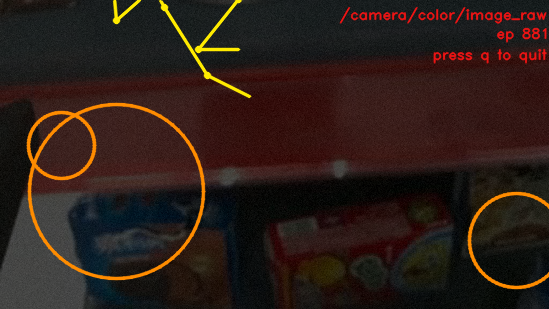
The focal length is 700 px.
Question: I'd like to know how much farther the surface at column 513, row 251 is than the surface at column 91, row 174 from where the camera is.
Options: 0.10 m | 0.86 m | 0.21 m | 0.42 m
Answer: 0.42 m

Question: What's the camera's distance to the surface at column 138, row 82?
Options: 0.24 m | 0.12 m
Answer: 0.24 m

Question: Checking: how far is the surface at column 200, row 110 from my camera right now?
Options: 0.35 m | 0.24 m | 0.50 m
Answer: 0.24 m

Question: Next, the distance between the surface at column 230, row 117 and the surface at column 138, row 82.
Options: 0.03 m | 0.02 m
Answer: 0.03 m

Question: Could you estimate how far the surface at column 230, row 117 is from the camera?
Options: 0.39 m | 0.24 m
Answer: 0.24 m

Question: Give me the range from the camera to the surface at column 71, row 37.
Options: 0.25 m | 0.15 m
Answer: 0.25 m

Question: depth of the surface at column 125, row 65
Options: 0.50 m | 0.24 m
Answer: 0.24 m

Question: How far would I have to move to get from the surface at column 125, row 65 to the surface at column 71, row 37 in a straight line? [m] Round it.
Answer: 0.02 m

